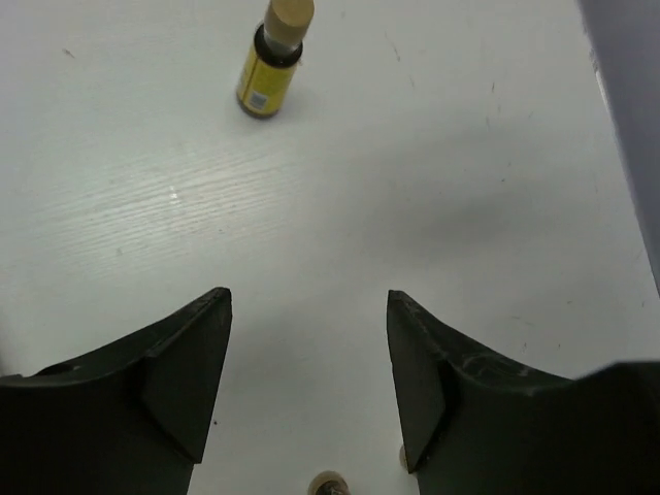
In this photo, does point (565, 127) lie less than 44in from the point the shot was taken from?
Yep.
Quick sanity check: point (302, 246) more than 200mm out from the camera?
Yep.
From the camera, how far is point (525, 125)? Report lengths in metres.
Roughly 0.489m from the viewpoint.
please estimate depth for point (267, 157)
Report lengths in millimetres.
398mm or so.
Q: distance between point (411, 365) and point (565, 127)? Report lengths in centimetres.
About 52.5cm apart.
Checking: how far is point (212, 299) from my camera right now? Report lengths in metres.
Its depth is about 0.129m.
